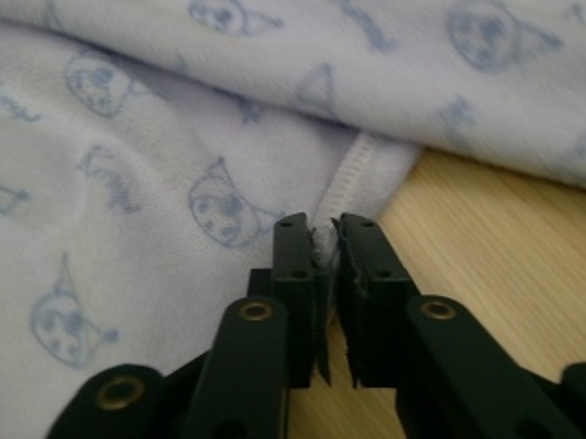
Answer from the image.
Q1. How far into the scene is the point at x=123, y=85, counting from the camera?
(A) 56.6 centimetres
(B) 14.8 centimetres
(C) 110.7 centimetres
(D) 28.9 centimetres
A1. B

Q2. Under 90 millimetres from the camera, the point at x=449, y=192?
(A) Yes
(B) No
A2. B

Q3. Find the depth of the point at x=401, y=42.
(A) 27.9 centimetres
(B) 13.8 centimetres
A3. B

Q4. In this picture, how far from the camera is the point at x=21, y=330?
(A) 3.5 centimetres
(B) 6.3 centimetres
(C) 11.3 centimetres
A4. C

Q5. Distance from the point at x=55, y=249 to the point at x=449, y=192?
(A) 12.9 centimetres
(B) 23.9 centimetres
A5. A

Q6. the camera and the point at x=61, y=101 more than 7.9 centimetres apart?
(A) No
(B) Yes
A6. B

